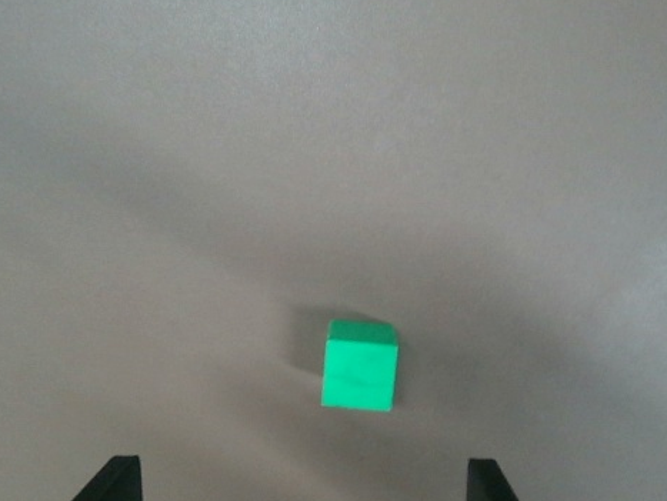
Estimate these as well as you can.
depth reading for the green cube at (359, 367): 253 millimeters.
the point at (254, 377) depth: 277 millimeters.
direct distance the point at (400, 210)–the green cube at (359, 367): 75 millimeters.
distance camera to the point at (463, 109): 252 millimeters.
